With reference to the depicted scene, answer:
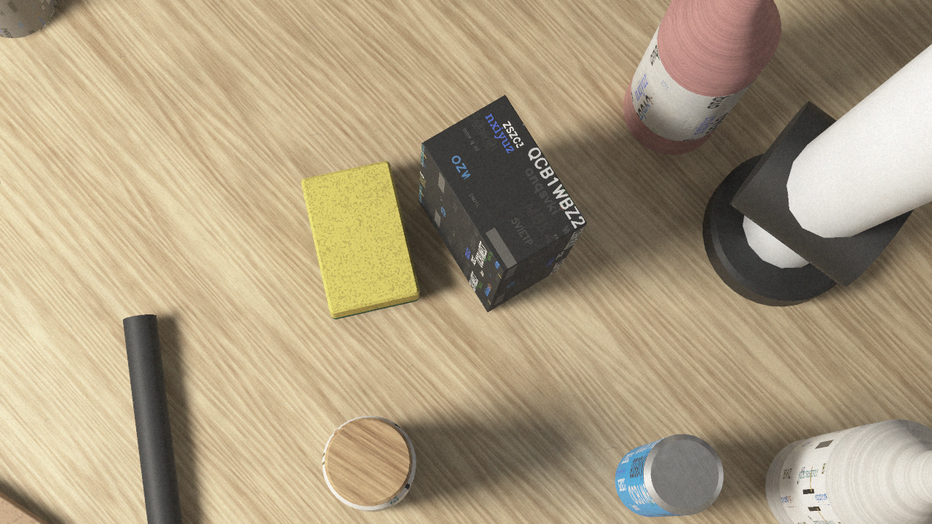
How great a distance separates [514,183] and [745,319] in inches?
10.35

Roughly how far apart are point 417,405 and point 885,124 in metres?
0.47

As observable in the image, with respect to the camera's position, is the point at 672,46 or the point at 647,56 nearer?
the point at 672,46

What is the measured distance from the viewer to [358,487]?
91.1cm

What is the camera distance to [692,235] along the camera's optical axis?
1.08 m

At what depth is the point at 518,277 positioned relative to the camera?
972 millimetres

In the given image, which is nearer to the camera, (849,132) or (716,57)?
(849,132)

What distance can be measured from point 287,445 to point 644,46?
41.8 centimetres

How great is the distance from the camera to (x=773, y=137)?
1103mm

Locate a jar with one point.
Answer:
(369, 463)

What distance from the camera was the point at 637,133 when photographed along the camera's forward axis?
3.563ft

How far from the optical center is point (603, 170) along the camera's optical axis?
1091 millimetres

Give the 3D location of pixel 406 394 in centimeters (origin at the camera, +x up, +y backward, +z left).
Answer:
(-9.9, -105.2, 4.5)

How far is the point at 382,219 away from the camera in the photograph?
104.3cm

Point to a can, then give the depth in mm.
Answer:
(670, 477), 916 mm

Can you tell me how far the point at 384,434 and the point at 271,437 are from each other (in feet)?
0.51

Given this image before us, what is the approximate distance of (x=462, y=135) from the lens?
0.92 metres

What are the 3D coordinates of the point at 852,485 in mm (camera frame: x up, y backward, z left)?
(-137, -859, -237)

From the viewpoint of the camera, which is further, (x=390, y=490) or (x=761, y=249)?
(x=761, y=249)
